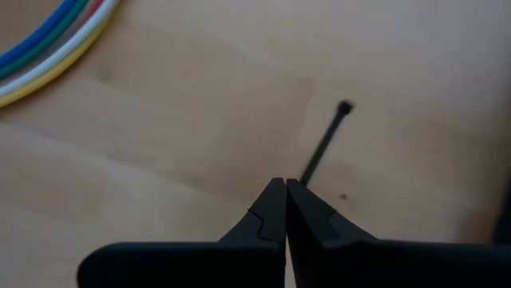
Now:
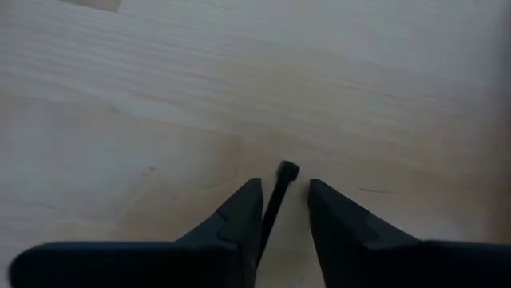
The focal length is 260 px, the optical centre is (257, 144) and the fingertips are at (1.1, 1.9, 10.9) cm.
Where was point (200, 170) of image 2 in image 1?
[279, 101]
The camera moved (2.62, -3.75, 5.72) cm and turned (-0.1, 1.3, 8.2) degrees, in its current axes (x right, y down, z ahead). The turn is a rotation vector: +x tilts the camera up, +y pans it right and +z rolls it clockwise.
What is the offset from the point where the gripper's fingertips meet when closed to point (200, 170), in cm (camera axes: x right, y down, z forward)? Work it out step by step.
Same point in image 1: (279, 101)
Lens distortion: small
With the camera's turn undone = (279, 101) rotated by (0.1, -1.3, -8.2) degrees = (267, 98)
Shift in y = 98 - 170 = -72 px
Pixels from centre = 98 - 144 = -46 px
Depth = (focal length · move down - pixels from centre · move ahead) / shift = (260 · (-3.75) - (-46) · 5.72) / (-72) = (-975 - (-263.12)) / (-72) = -711.88 / (-72) = 9.9 cm
Right of the camera = (x - centre x) · depth / focal length = (200 - 257) · 9.9 / 260 = -2.2 cm
Down from the camera = (y - centre y) · depth / focal length = (170 - 144) · 9.9 / 260 = 1.0 cm
Offset = (right, down, depth) - fingertips = (-2.2, 1.0, 9.9) - (1.1, 1.9, 10.9) = (-3.3, -0.9, -1.0) cm
Between the fingers? maybe
